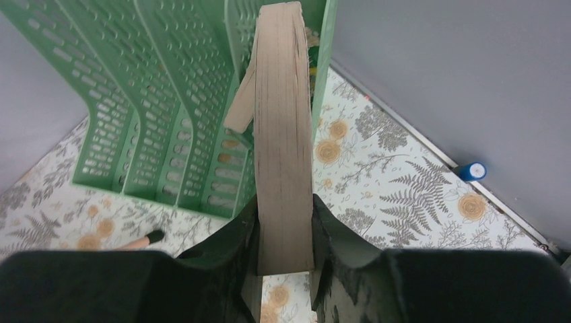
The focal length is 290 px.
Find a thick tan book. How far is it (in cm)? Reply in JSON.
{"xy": [282, 110], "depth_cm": 12.5}
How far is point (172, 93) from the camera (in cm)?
46.8
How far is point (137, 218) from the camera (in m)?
0.483
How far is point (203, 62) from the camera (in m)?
0.385
